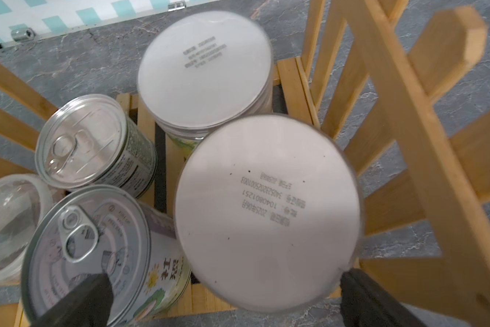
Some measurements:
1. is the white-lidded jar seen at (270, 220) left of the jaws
Nope.
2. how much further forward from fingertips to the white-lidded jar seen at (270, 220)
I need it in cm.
2.3 cm.
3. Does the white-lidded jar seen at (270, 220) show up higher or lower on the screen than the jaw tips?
Higher.
